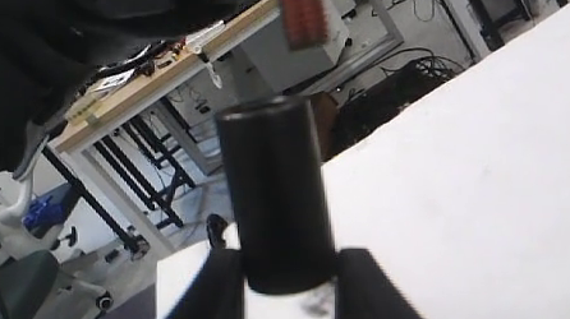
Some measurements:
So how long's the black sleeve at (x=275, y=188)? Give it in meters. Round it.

roughly 0.03 metres

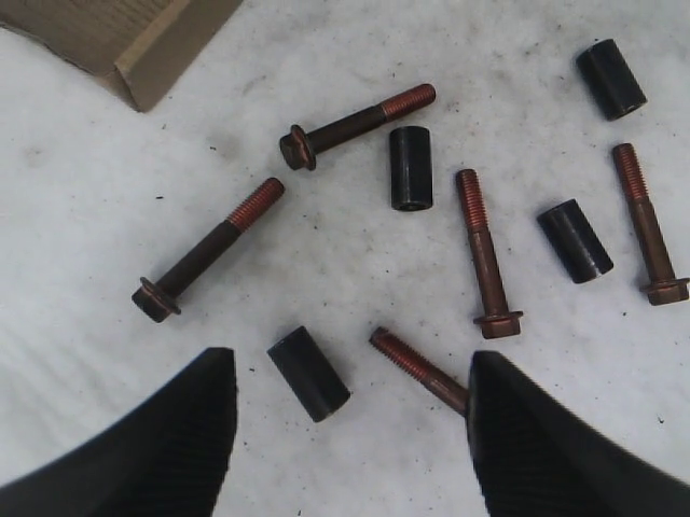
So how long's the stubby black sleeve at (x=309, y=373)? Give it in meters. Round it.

roughly 0.03 metres

